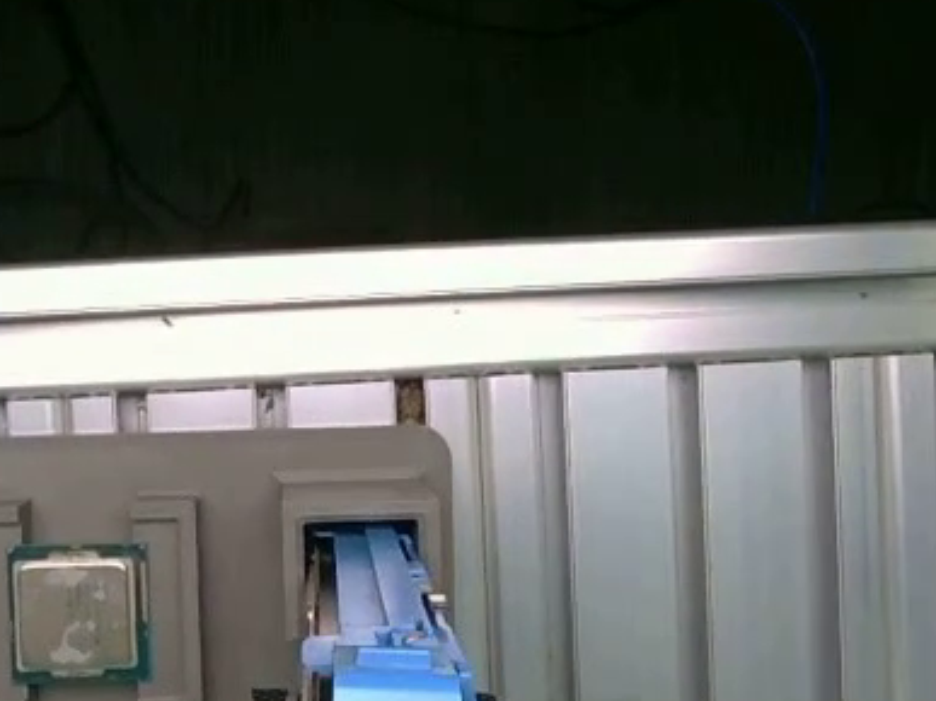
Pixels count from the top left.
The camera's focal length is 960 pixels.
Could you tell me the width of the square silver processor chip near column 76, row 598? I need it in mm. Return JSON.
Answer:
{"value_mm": 33}
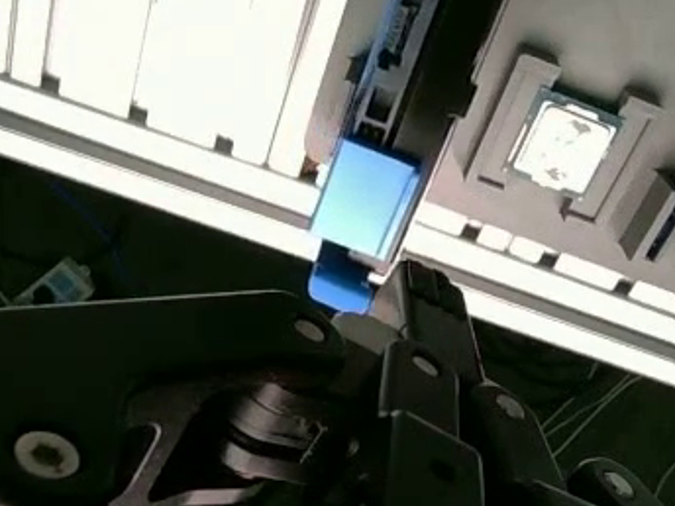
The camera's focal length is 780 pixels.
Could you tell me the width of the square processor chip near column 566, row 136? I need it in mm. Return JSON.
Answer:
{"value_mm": 36}
